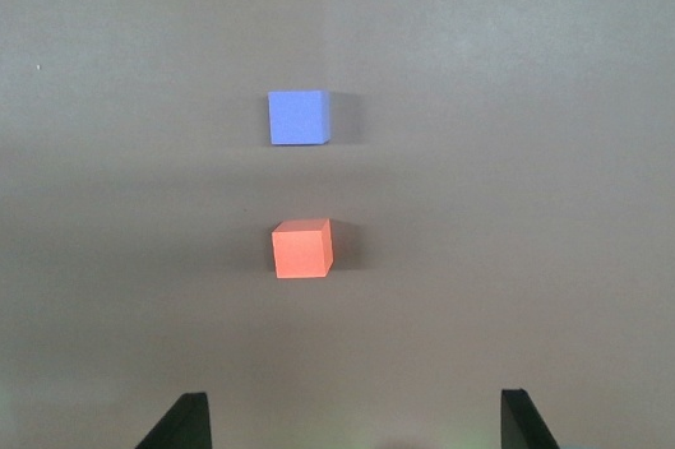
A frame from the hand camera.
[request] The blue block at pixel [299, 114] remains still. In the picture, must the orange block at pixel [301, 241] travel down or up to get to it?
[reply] Up
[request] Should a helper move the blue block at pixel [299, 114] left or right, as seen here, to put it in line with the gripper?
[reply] Right
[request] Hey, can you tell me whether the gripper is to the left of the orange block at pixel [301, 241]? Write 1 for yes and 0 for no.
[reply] 0
